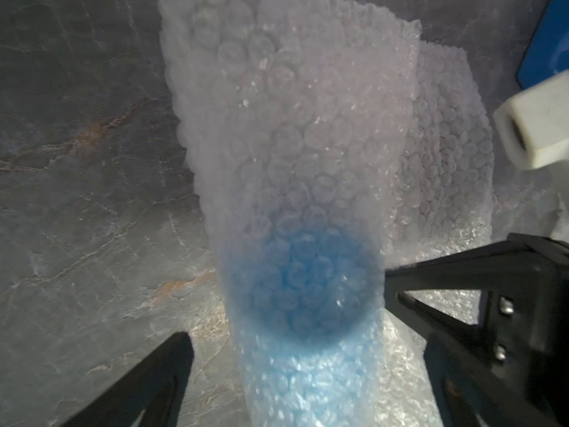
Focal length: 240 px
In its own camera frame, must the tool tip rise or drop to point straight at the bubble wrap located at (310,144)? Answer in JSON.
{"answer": "up"}
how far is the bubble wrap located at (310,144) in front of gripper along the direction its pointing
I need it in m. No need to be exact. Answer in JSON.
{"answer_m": 0.03}
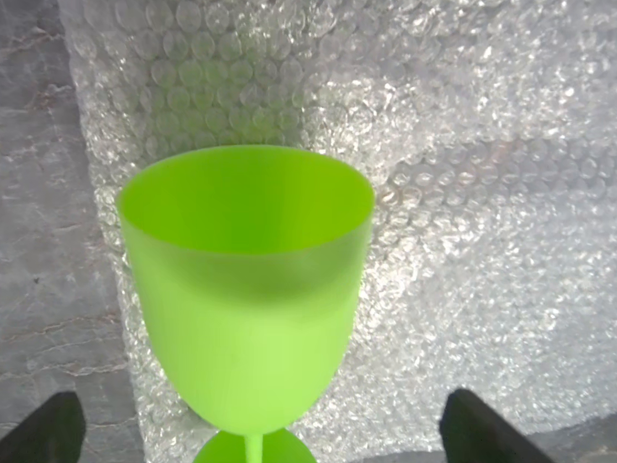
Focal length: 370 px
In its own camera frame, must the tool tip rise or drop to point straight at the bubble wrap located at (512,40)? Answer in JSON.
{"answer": "up"}
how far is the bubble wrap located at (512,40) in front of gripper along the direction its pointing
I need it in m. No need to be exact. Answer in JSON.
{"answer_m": 0.11}
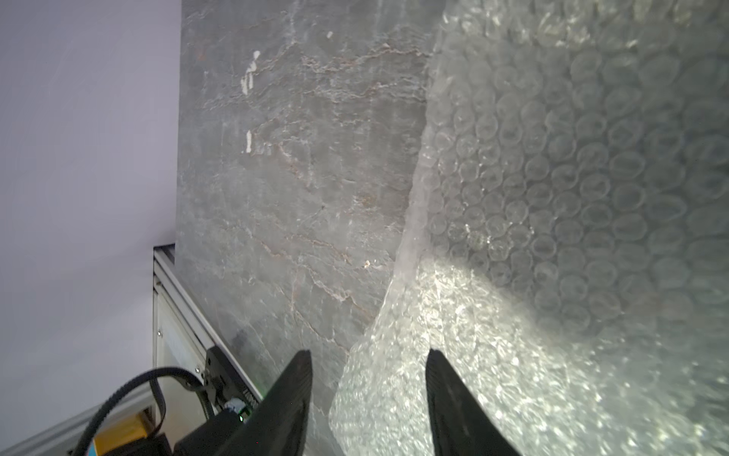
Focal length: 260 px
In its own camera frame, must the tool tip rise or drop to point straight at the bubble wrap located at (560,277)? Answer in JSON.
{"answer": "up"}
